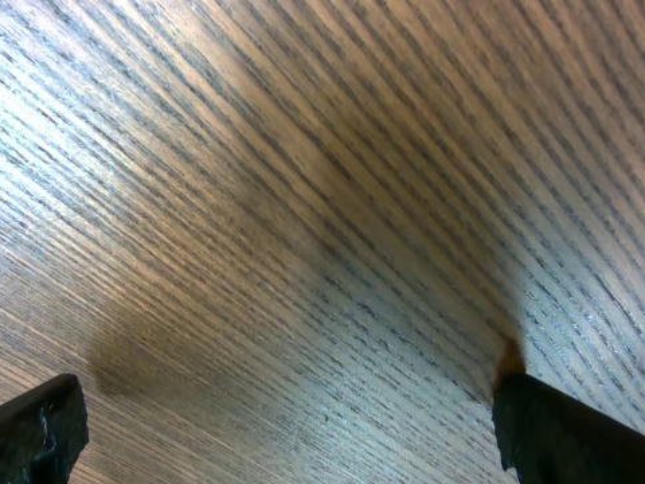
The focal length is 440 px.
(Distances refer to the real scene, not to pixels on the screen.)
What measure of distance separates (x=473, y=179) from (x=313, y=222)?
0.029 metres

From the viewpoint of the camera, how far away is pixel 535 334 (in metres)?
0.094

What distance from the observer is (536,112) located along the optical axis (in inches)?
2.89

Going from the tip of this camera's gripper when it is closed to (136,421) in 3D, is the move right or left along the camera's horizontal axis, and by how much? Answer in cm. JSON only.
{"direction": "left", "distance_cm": 4.1}

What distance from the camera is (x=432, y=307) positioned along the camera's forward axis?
0.091 metres

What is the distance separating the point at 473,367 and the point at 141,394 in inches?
3.07

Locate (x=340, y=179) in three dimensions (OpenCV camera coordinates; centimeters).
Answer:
(0.3, -1.1, 7.8)

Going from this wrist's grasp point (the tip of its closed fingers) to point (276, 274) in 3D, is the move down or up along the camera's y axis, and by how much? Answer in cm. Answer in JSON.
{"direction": "up", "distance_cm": 2.7}

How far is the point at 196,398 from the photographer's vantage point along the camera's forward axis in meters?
0.103

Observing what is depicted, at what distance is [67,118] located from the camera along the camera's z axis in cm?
7.3

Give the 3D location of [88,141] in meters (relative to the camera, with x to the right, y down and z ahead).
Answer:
(-0.041, -0.018, 0.075)

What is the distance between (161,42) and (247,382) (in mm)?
73

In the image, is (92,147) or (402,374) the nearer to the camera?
(92,147)

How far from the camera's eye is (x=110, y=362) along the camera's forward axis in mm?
98

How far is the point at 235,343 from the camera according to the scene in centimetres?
9.6

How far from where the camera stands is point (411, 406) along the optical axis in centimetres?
10.4

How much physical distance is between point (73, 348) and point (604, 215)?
0.113m

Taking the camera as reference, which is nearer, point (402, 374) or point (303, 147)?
point (303, 147)

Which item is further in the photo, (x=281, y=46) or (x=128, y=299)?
(x=128, y=299)

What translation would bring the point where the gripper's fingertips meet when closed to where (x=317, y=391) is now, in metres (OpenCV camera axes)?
(0.005, 0.001, 0.007)

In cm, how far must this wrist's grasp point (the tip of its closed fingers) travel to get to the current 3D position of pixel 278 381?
0.7

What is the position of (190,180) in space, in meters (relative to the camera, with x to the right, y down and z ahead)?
(-0.024, -0.011, 0.078)

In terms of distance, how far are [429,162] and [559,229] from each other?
0.029 m

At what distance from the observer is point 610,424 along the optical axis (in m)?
0.073

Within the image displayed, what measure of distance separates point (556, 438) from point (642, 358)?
33 mm
